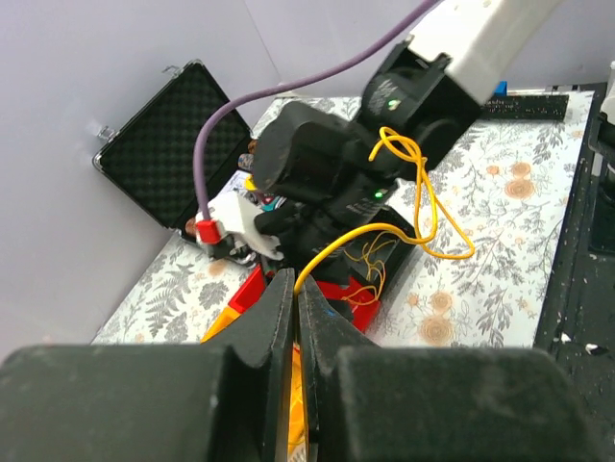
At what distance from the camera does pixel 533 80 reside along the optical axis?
0.71 m

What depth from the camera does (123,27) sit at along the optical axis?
67.7cm

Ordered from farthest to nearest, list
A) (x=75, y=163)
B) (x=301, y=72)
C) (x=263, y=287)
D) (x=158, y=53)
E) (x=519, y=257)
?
(x=301, y=72), (x=158, y=53), (x=75, y=163), (x=263, y=287), (x=519, y=257)

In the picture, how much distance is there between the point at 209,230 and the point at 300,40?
0.76m

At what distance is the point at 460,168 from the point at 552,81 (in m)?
0.27

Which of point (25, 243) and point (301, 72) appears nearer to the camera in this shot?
point (25, 243)

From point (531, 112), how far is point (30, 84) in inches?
31.71

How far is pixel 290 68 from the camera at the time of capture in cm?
100.0

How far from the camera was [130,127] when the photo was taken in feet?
2.23

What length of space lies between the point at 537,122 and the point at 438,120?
1.586 feet

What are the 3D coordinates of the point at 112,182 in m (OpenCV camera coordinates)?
(-0.339, -0.094, 0.679)

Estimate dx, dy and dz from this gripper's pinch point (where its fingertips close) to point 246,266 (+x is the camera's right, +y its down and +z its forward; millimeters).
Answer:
(-95, 39, 529)

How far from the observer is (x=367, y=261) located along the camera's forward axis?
0.59 m

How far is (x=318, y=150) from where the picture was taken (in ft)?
0.89

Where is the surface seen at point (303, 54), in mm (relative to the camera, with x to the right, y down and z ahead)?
(8, -448, 935)

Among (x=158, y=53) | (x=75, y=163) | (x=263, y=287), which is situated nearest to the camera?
(x=263, y=287)

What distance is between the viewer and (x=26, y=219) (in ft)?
1.99

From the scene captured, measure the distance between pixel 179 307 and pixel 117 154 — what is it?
29.8 cm

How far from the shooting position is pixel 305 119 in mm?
262

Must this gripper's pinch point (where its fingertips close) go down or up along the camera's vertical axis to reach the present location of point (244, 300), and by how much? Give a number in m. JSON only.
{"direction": "down", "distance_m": 0.080}

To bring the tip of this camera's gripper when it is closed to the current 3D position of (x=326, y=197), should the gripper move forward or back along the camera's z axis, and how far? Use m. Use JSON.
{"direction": "forward", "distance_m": 0.150}

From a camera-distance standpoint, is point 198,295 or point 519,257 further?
point 198,295

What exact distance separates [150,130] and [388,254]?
49.5 cm

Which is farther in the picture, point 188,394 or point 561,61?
point 561,61

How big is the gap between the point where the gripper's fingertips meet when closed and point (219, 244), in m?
0.18

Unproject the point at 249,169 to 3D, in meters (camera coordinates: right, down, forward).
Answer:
(-0.110, -0.140, 0.820)

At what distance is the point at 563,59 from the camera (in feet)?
2.15
